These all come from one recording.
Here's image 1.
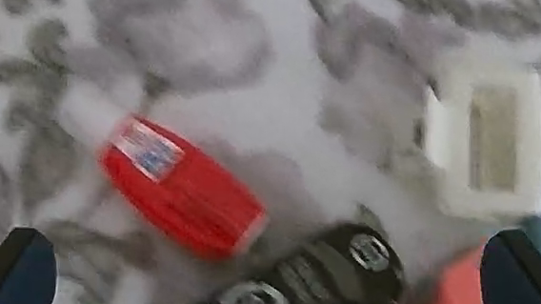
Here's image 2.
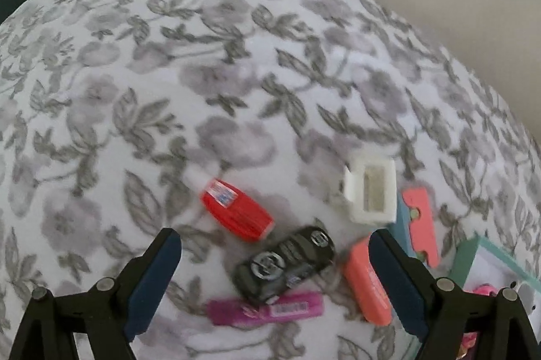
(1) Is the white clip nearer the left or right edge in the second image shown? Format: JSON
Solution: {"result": "right"}
